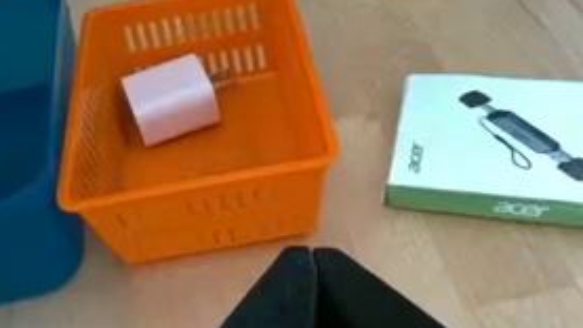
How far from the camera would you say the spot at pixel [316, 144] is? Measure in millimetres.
298 millimetres
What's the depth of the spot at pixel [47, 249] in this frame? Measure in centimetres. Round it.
28 centimetres
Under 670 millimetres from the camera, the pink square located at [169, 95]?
yes
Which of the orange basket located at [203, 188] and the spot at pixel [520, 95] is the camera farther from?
the spot at pixel [520, 95]
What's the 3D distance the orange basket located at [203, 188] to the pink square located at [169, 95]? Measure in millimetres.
100 millimetres
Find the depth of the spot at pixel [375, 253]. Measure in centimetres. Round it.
30 centimetres
